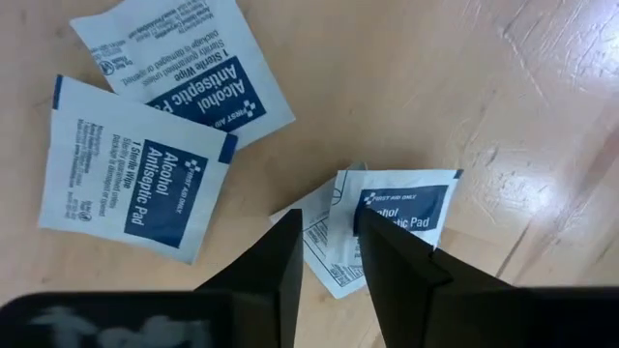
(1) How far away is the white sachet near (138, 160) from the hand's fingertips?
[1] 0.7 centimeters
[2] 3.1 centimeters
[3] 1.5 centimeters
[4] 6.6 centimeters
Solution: 4
